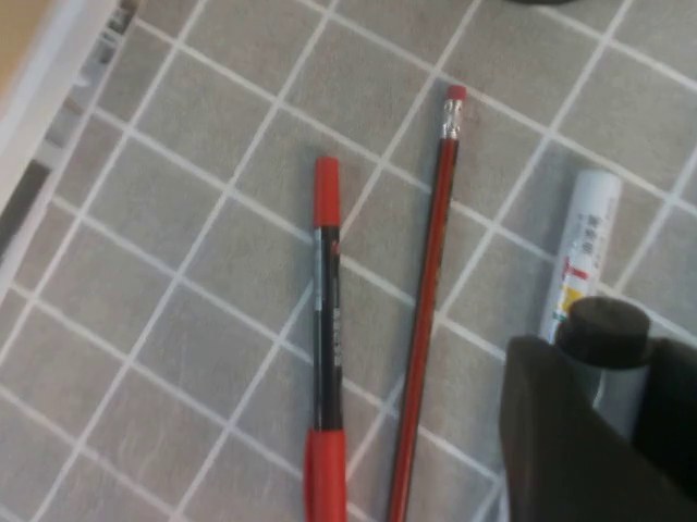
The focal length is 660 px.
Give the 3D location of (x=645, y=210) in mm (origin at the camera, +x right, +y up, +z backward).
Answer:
(111, 21, -241)

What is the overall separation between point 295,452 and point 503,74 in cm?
16.5

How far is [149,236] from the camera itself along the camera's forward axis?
0.267 m

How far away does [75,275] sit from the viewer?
27.0 cm

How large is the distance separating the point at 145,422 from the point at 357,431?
0.279 ft

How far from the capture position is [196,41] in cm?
26.8

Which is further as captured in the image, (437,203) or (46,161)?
(46,161)

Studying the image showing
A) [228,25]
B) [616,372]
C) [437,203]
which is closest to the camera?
[616,372]

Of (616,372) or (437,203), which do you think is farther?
(437,203)

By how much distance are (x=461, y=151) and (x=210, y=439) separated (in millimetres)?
148

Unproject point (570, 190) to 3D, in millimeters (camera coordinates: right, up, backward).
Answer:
(84, 29, -243)

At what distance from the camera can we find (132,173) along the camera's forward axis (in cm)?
26.9

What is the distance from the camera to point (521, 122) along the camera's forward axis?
248 mm

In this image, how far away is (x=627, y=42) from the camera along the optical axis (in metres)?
0.245

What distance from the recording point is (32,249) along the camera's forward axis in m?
0.273

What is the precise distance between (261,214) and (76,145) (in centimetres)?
8.3

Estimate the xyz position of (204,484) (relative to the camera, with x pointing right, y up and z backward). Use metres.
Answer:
(-0.053, -0.085, -0.259)

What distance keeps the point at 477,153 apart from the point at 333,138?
5.6 cm

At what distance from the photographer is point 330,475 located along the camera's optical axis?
0.242m

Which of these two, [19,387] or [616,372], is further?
[19,387]

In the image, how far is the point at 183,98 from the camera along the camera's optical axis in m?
0.268

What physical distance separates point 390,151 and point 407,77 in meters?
0.029

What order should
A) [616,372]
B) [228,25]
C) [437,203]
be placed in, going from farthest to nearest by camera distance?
[228,25]
[437,203]
[616,372]
